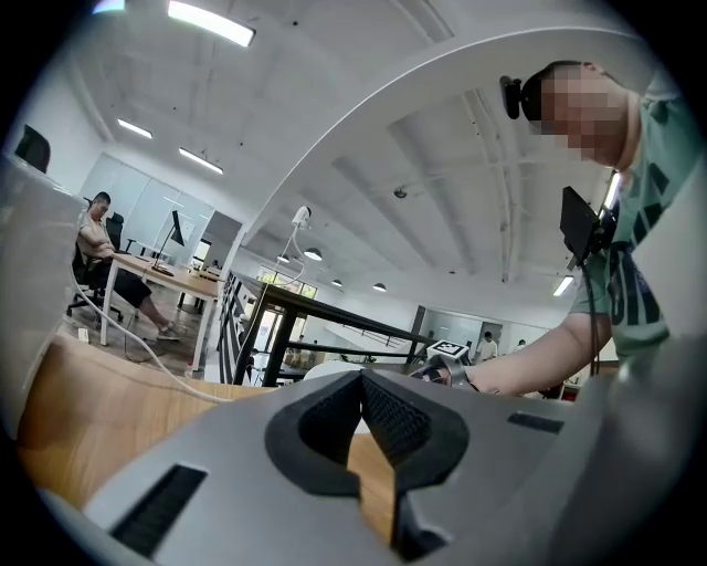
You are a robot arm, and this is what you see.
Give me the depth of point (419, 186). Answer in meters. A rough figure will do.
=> I'd estimate 2.77 m.
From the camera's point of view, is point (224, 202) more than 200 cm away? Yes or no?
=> Yes.
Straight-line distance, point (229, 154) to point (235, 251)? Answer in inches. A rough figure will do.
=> Approximately 104 in.
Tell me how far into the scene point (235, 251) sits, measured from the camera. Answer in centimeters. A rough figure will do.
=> Roughly 408 cm.
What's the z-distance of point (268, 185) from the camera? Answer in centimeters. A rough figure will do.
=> Its depth is about 396 cm.
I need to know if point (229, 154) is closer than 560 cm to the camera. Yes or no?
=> Yes.
